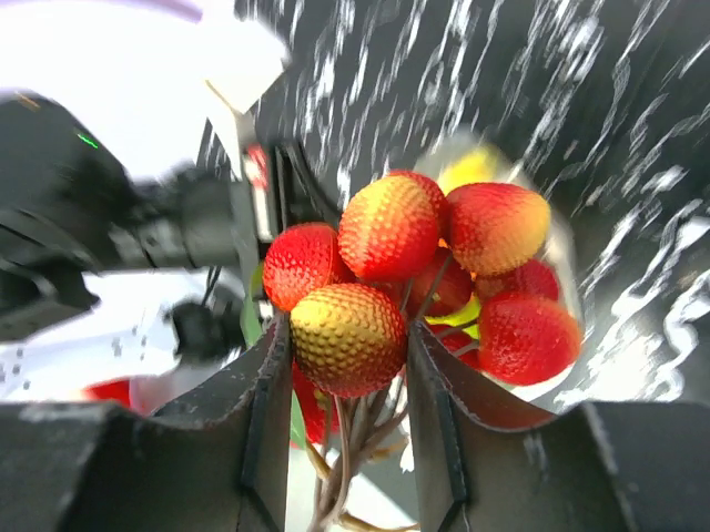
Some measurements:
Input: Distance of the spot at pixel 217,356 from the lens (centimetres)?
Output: Around 57.1 centimetres.
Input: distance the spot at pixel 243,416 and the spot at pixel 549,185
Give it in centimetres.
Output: Around 41.2 centimetres, point to point.
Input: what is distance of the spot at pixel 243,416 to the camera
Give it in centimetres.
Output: Depth: 7.0 centimetres.
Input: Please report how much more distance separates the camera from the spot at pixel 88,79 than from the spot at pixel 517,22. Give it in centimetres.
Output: About 19.7 centimetres further away.
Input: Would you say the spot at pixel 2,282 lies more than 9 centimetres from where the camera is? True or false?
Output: True.
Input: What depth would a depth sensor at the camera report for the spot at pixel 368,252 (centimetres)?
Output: 15.6 centimetres or so.
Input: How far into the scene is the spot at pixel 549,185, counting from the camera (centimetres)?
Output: That's 41.4 centimetres.
